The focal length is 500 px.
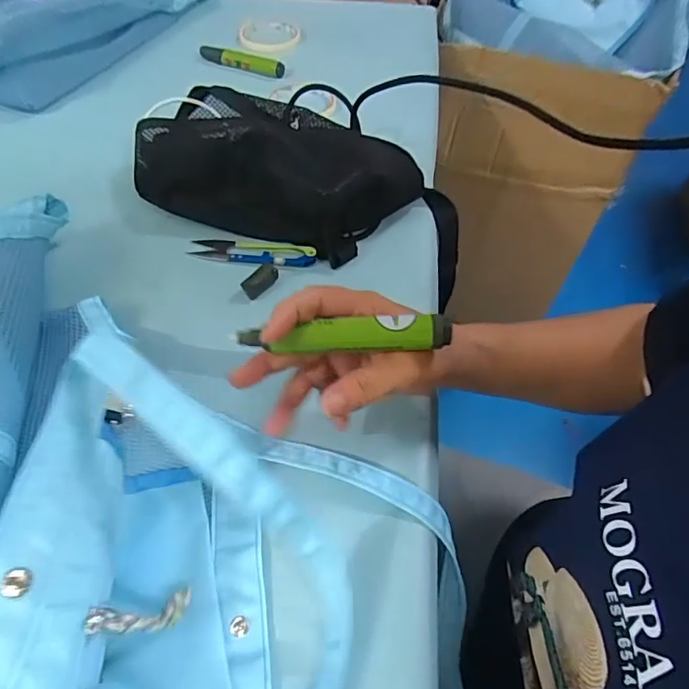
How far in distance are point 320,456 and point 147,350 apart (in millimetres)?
168

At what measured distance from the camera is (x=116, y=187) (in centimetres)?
52.1

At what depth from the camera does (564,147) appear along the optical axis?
883mm

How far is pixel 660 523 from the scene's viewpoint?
0.23 m

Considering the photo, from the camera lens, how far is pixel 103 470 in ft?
0.85

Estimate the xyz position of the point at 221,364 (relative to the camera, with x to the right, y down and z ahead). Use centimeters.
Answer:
(-10.0, 1.7, 39.6)

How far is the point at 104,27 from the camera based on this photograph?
0.68 meters

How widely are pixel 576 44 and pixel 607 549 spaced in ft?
3.05

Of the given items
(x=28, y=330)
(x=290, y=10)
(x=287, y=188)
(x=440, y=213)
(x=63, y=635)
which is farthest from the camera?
(x=290, y=10)

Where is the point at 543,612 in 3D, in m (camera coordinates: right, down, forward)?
(0.112, 0.153, 0.282)

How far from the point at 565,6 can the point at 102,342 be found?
0.99m

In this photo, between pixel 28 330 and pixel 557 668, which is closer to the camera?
pixel 557 668

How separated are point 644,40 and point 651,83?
0.414ft

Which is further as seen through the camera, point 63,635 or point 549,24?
point 549,24

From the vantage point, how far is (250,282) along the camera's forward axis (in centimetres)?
42.7

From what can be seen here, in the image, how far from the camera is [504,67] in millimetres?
826

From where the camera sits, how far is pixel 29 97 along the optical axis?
58.3cm

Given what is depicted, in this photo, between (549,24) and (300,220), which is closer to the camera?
(300,220)

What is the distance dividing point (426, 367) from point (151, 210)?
13.32 inches

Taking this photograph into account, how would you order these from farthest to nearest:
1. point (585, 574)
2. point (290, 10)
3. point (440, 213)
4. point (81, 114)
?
point (290, 10), point (81, 114), point (440, 213), point (585, 574)

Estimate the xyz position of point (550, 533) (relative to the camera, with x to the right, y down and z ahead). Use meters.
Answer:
(0.118, 0.111, 0.291)

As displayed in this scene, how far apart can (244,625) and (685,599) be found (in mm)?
215

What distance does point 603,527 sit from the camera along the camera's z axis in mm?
250
